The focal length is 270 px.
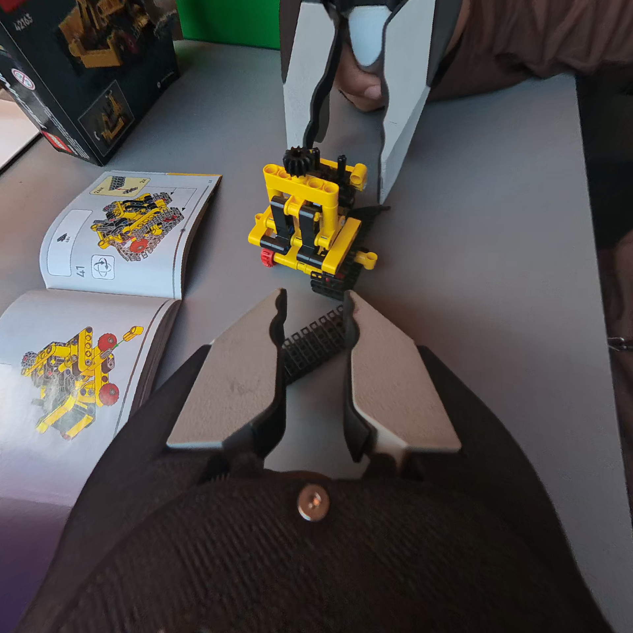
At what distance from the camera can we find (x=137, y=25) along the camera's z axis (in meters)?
0.223

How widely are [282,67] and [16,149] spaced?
10.47 inches

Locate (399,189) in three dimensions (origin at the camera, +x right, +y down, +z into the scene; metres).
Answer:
(0.066, -0.102, 0.213)

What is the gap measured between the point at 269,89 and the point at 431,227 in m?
0.223

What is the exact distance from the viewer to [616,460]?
137 millimetres

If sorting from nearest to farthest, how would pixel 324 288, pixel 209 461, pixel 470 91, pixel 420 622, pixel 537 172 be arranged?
pixel 420 622
pixel 209 461
pixel 324 288
pixel 537 172
pixel 470 91

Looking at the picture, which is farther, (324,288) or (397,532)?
(324,288)

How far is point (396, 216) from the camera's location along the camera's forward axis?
0.203 m

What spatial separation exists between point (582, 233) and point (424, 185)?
0.378ft

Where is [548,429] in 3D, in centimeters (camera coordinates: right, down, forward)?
(12.5, 6.1, 14.4)

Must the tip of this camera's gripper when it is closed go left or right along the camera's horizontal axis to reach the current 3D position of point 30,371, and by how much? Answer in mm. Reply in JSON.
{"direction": "left", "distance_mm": 165}

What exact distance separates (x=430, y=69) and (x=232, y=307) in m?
0.180

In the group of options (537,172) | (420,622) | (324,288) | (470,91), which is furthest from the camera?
(470,91)

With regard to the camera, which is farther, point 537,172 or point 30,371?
point 537,172

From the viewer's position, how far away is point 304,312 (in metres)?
0.176

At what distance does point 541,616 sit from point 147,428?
0.081m

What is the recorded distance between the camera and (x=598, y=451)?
0.455 feet

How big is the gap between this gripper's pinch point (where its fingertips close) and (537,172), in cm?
21.3

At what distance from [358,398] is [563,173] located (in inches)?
10.54

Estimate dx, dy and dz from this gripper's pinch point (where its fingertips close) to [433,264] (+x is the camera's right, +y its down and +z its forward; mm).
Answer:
(82, -21, 33)

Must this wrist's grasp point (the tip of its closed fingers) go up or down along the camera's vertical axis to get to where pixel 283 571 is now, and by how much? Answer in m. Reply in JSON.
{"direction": "down", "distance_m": 0.055}

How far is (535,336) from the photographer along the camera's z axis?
163mm

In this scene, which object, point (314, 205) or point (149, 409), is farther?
point (314, 205)

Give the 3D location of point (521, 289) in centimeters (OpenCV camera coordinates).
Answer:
(13.5, -1.8, 17.6)

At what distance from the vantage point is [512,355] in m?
0.160

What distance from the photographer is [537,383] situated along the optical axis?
0.153 metres

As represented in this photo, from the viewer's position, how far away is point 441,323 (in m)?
0.169
